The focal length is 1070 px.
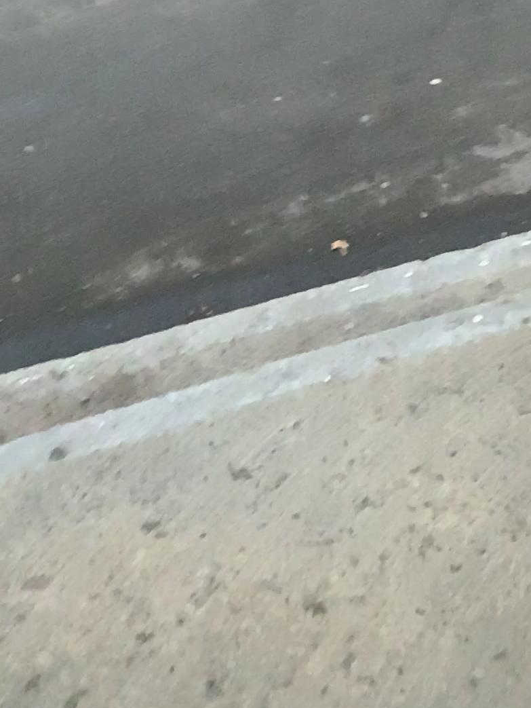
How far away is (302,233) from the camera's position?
7.96 feet

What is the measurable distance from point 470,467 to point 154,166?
1.37m

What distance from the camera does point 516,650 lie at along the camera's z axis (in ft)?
4.57

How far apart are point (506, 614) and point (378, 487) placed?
0.27 m

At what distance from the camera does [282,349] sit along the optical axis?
206 centimetres

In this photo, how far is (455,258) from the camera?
2262mm

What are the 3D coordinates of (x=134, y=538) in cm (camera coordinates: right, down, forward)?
(-19, 27, 158)

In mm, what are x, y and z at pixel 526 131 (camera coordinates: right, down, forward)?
(660, -562, 2684)

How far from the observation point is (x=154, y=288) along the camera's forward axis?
230 centimetres

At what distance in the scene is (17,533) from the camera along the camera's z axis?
1606 mm

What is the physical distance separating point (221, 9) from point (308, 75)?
54 centimetres

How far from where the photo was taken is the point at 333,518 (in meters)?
1.58

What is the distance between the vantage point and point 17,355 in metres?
2.16

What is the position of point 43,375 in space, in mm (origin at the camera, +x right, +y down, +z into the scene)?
(-430, 41, 2091)

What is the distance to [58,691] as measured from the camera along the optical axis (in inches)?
55.5

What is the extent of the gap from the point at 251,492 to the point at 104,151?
4.61 feet
